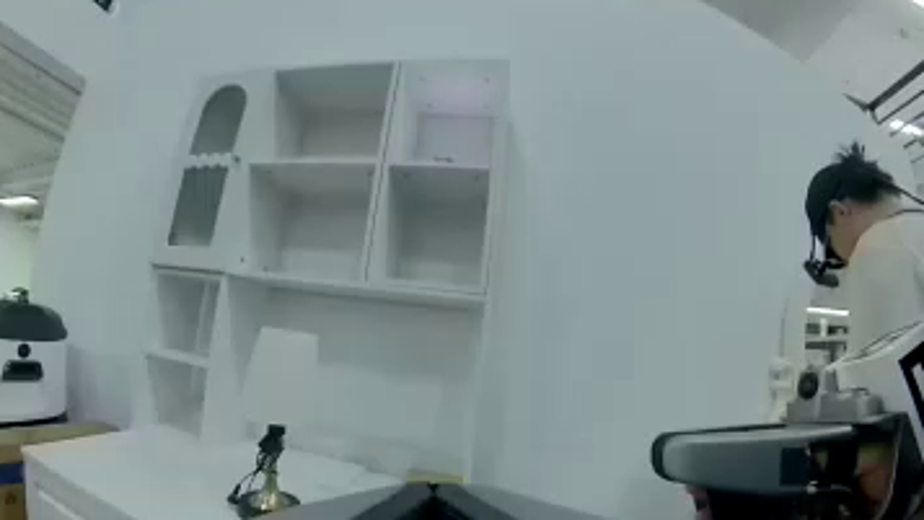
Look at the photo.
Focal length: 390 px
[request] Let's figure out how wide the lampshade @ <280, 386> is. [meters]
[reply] Best guess: 0.129 m.
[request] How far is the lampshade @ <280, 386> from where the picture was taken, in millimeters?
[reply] Around 692 mm.
